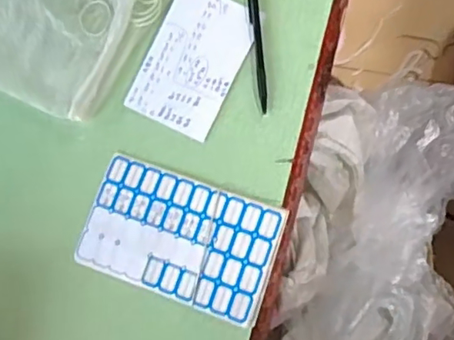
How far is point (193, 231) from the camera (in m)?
0.574
